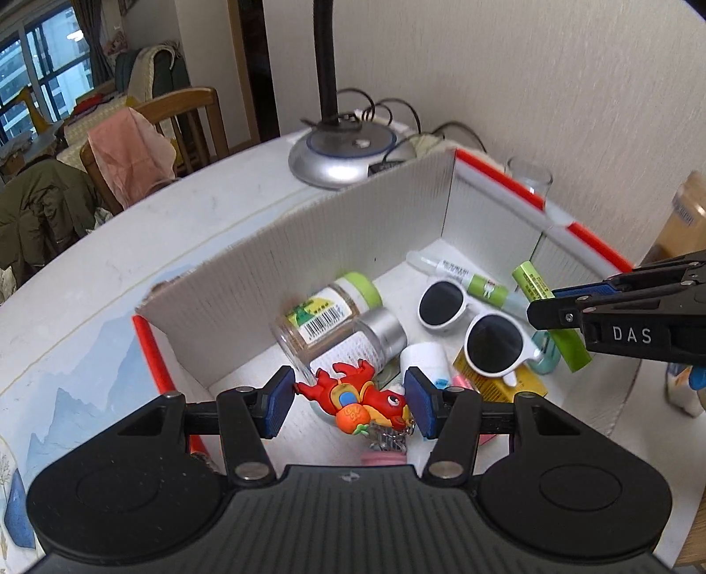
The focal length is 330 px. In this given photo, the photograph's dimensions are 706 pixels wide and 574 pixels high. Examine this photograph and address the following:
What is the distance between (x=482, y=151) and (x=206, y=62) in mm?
1696

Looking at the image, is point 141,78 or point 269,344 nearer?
point 269,344

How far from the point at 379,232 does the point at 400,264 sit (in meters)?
0.058

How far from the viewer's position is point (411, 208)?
0.270 meters

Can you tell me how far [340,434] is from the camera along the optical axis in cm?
21.8

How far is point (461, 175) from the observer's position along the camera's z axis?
26.4 centimetres

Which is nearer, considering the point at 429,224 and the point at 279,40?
the point at 429,224

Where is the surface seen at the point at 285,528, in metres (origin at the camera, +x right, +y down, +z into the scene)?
(-0.011, 0.039, 0.044)

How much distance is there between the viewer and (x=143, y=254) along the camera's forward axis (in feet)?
1.121

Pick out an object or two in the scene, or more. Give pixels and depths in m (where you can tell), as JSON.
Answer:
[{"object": "glue tube", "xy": [459, 276]}, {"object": "white box", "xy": [344, 230], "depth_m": 0.236}, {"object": "red toy", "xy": [353, 393], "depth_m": 0.139}, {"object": "table", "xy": [110, 274], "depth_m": 0.324}]

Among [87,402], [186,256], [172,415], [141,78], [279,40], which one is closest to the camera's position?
[172,415]

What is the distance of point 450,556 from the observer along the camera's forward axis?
37 mm

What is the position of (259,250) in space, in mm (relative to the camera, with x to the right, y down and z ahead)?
(-55, -27, 197)

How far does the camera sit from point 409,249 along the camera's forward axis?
30.8 centimetres

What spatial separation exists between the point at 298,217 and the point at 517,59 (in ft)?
1.380

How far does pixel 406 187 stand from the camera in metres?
0.249

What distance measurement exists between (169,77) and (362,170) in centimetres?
167.9

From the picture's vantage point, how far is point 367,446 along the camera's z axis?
21.1cm
